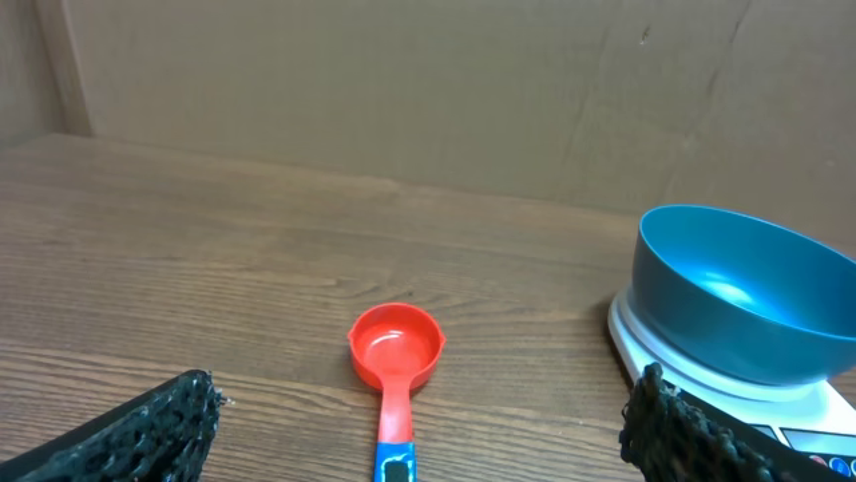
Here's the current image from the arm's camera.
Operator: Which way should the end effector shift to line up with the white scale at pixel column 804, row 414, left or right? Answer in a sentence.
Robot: Pretty sure it's right.
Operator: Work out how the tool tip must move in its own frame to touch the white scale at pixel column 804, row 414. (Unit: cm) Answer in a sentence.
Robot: Move the gripper 25.9 centimetres right, 16.5 centimetres down and 14.4 centimetres forward.
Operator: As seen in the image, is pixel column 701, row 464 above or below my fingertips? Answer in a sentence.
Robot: In the image, pixel column 701, row 464 is below the fingertips.
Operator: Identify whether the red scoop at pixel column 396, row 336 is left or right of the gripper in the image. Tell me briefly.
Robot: Left, judging by the image.
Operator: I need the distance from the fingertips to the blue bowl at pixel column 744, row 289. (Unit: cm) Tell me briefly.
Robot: 39.8 centimetres in a straight line.
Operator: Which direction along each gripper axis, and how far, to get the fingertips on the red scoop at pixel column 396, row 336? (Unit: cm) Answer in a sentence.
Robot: Using the gripper's own axes, the move from the fingertips to the red scoop at pixel column 396, row 336 is 2.4 centimetres left, 13.4 centimetres down and 19.0 centimetres forward.
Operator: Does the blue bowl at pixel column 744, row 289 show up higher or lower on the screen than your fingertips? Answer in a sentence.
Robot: The blue bowl at pixel column 744, row 289 is higher in the image.
